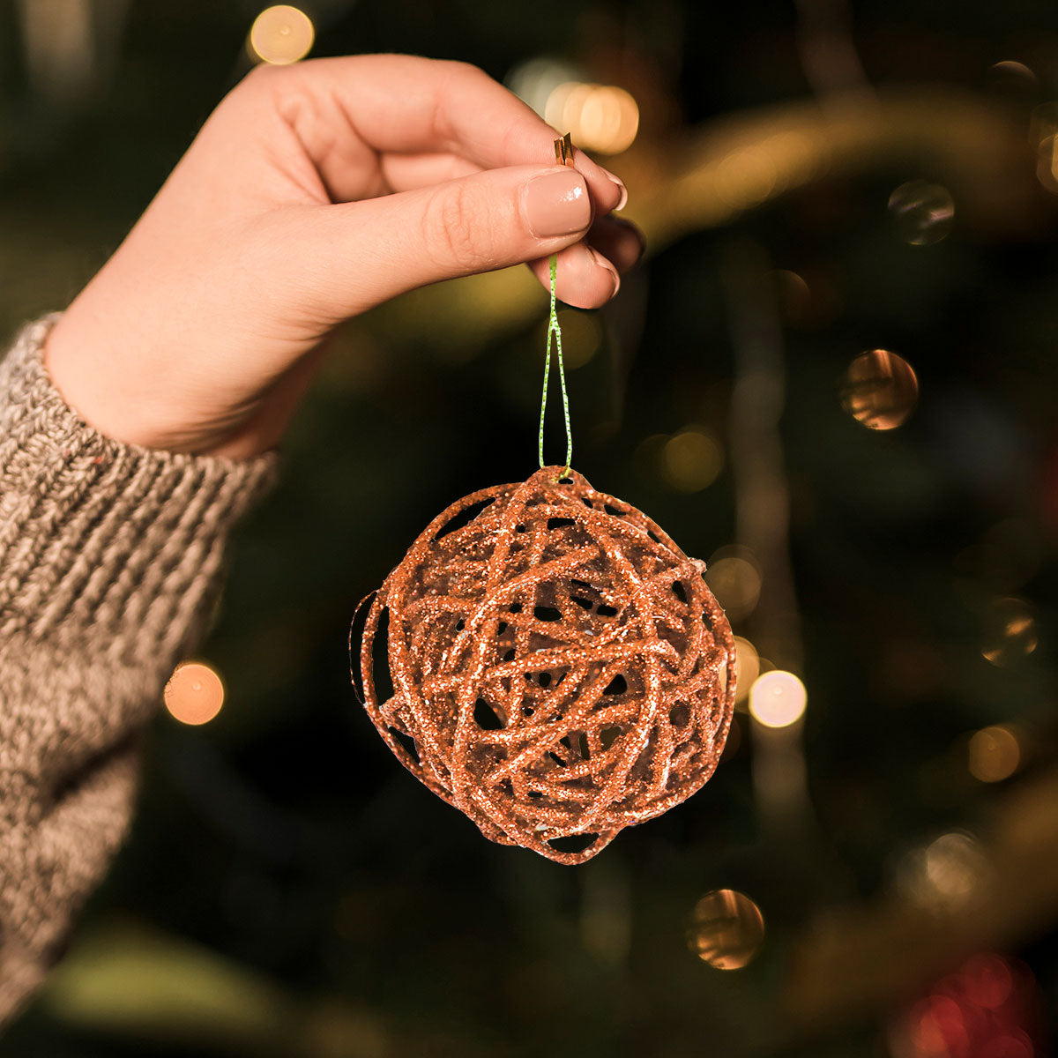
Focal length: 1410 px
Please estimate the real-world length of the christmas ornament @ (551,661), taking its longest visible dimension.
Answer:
0.132 m
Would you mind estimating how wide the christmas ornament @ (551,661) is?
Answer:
0.069 m
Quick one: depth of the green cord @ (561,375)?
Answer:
0.263 m
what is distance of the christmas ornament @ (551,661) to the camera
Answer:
0.263 m
